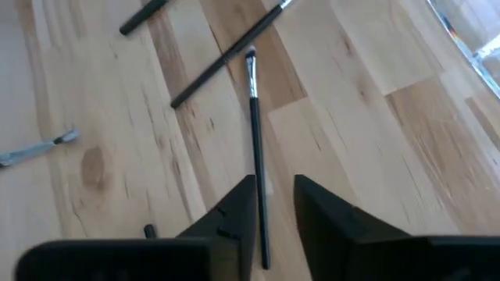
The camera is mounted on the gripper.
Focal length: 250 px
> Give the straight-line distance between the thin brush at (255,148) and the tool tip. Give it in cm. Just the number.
5.5
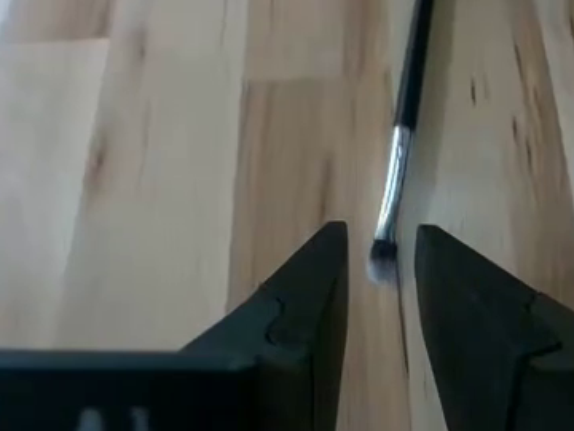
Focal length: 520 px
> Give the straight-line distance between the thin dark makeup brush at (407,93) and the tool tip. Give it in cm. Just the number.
5.2
